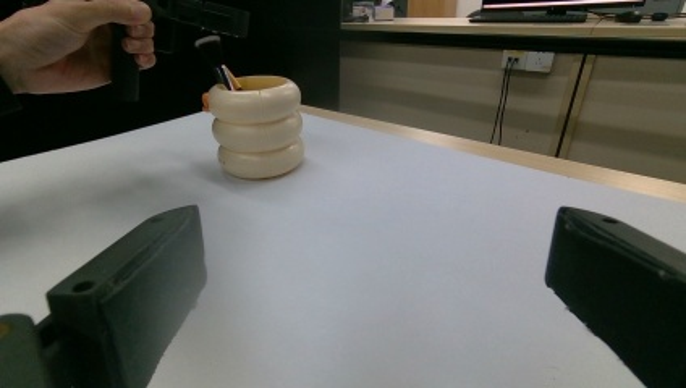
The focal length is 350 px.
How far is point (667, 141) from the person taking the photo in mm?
1165

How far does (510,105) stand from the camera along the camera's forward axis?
138.3cm

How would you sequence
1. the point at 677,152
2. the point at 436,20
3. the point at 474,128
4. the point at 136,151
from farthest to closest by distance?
1. the point at 436,20
2. the point at 474,128
3. the point at 677,152
4. the point at 136,151

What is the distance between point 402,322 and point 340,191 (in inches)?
6.91

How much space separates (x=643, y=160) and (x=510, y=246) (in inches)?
52.33

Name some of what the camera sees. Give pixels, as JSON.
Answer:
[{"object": "makeup brush", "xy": [217, 71]}]

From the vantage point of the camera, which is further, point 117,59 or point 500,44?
point 500,44

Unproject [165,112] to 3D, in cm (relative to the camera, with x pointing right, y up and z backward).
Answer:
(-47.5, 22.2, -94.3)

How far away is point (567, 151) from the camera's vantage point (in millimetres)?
1345

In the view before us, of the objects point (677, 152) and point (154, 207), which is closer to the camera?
point (154, 207)

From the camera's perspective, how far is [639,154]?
4.005ft

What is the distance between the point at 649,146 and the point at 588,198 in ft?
3.93

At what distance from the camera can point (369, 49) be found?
163.6 centimetres

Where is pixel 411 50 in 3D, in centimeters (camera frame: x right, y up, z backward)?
(30.5, 62.6, -152.6)

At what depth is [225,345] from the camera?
0.21m

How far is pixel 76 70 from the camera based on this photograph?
32.4cm

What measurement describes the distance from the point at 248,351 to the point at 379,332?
78 millimetres

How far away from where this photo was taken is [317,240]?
29.5 centimetres
